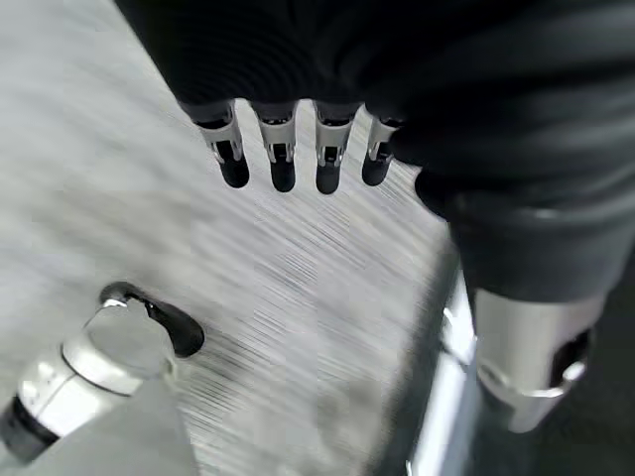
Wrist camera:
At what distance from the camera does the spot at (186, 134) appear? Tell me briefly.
The spot at (186, 134) sits about 57.6 cm away.
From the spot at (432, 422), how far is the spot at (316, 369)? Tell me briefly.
Around 24.7 cm.
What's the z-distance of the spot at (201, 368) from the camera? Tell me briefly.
56.5 cm.
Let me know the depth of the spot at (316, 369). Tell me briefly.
I'd say 65.5 cm.
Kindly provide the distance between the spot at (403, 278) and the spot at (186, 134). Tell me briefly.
It's about 56.1 cm.
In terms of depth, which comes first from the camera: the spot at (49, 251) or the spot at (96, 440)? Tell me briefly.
The spot at (96, 440) is nearer.
